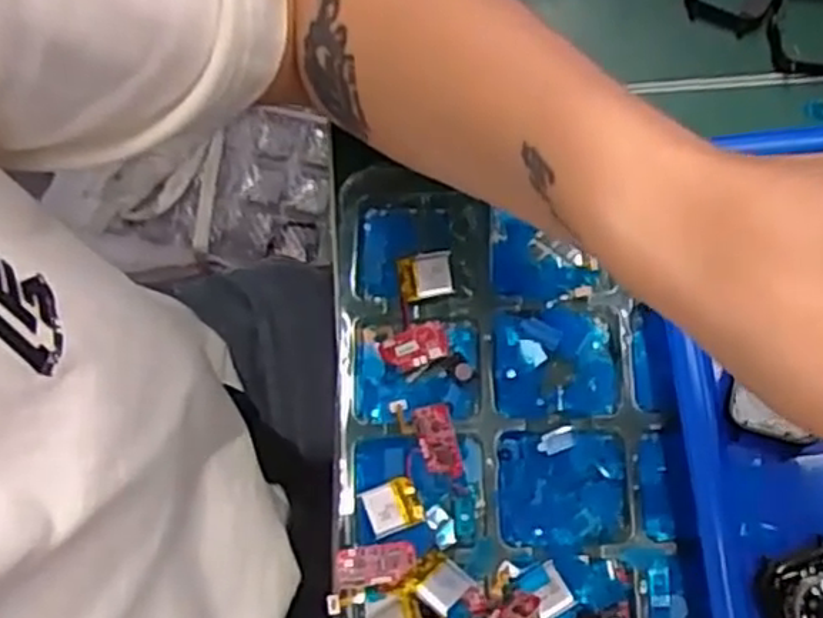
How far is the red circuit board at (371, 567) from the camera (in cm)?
32.0
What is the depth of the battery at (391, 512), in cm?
33.1
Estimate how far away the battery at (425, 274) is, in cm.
35.3
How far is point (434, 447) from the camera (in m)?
0.331
